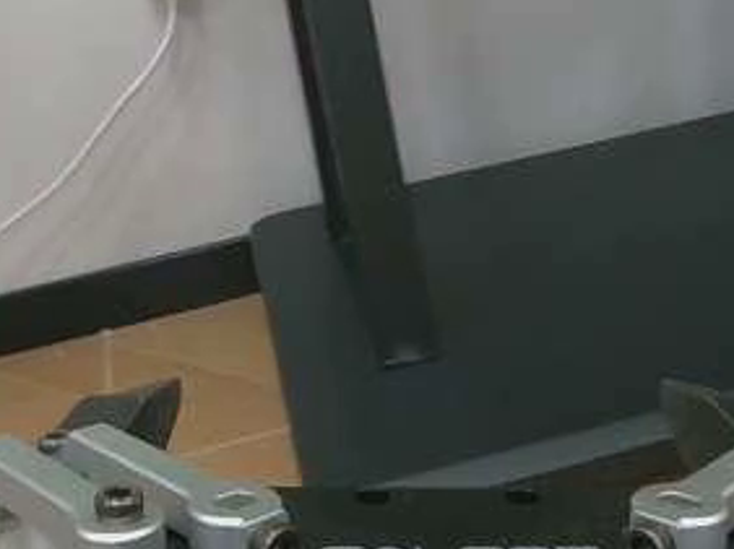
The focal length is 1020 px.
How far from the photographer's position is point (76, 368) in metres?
0.924

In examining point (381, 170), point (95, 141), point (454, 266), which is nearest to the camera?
point (381, 170)

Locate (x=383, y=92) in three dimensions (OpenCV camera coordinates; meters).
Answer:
(0.011, -0.116, 0.638)

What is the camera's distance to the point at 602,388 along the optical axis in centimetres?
63.6

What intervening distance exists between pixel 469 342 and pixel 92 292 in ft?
1.367

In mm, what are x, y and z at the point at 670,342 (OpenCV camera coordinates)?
(198, 43, 670)

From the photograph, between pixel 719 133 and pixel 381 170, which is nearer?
pixel 381 170

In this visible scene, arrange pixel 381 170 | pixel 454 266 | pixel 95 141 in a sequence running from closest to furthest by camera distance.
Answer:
pixel 381 170 < pixel 454 266 < pixel 95 141

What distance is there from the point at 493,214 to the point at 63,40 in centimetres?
39.9

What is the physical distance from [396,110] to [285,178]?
0.124 m

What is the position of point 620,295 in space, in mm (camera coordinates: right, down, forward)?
(181, 14, 727)

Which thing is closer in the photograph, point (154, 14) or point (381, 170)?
point (381, 170)

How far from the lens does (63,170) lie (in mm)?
909

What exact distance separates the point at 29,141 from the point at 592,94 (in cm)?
53.5

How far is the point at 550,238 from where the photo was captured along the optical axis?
2.686 ft

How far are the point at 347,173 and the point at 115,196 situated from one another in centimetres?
35.5

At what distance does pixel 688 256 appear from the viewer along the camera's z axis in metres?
0.761

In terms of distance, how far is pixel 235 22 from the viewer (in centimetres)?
88.5

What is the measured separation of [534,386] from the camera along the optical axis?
64.9cm

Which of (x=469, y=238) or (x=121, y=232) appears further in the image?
(x=121, y=232)

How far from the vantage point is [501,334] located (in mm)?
709

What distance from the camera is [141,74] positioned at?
0.876m

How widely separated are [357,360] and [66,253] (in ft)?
1.216
